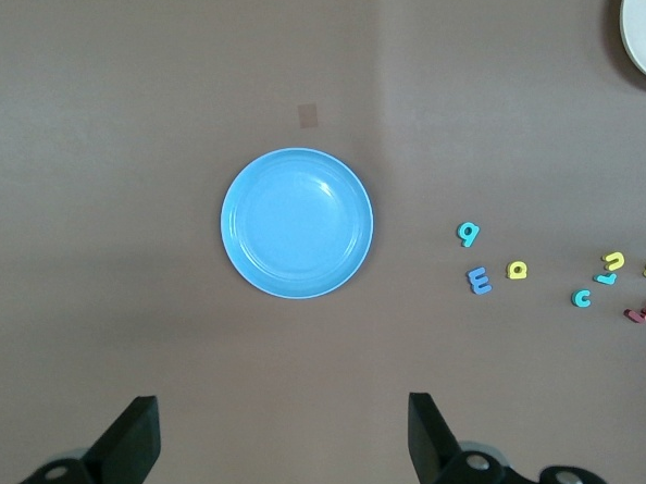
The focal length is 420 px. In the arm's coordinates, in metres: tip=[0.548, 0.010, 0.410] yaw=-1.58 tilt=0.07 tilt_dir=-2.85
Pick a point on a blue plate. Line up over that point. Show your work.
Blue plate: at (298, 221)
Going straight down, the gripper lands at: (298, 241)
Offset right in the picture ≈ 0.001 m
Offset up in the picture ≈ 0.028 m
Picture right, in the arm's axes = (cos(yaw), sin(yaw)) = (cos(-1.58), sin(-1.58)) = (-0.009, -1.000)
Picture up, in the arm's axes = (-sin(yaw), cos(yaw)) = (1.000, -0.009)
Move = offset right × picture right + offset up × picture up = 0.001 × (-0.009, -1.000) + 0.028 × (1.000, -0.009) = (0.028, -0.001) m
New position = tip + move = (0.548, 0.010) + (0.028, -0.001) = (0.576, 0.009) m
Distance to move = √(0.028² + (-0.001)²) = 0.028 m
Lined up before the move (within 0.02 m)? 0.028 ≥ 0.02, so no
